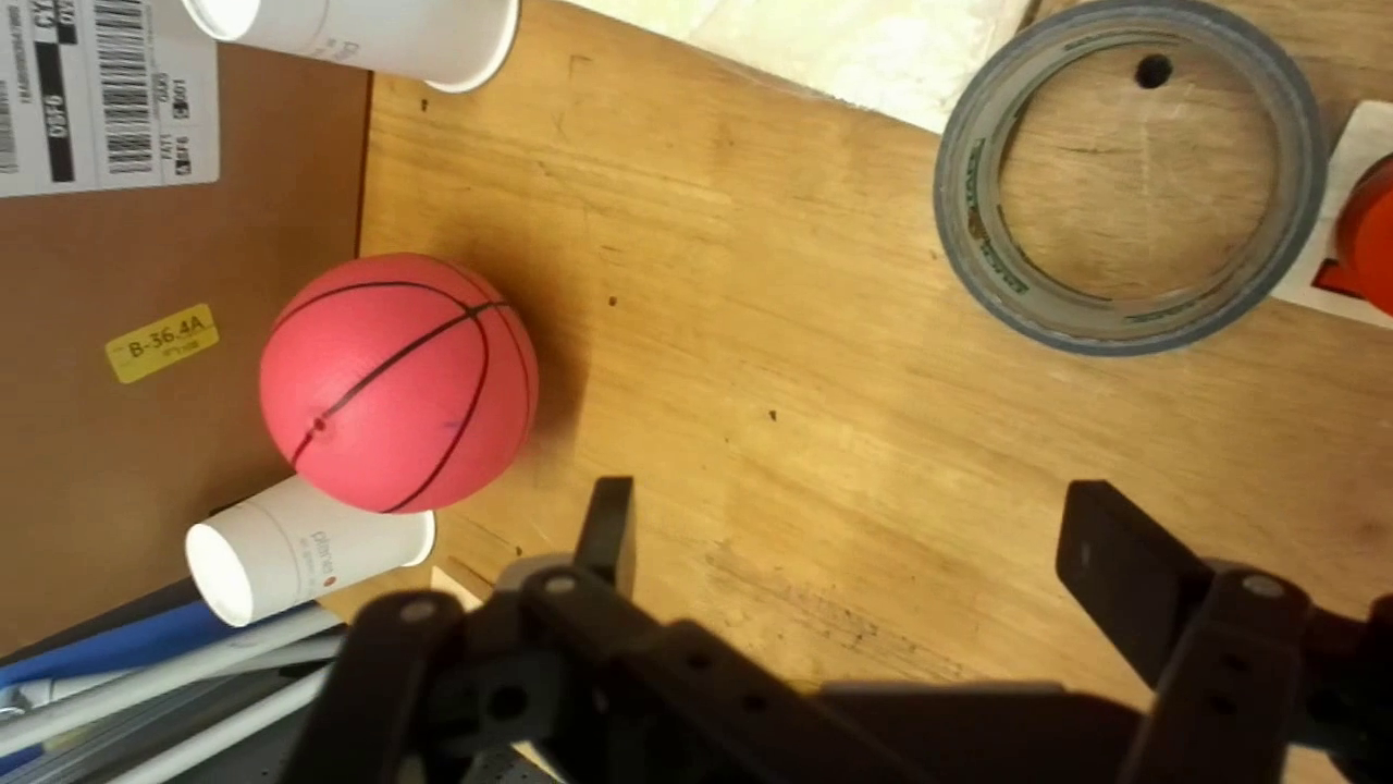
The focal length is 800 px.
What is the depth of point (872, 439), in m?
0.313
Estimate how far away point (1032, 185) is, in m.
0.255
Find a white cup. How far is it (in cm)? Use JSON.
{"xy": [292, 546], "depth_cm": 40.4}
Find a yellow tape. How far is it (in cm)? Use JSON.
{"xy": [167, 341], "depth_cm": 38.5}
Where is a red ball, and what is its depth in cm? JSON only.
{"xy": [398, 360], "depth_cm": 30.3}
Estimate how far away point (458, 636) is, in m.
0.107
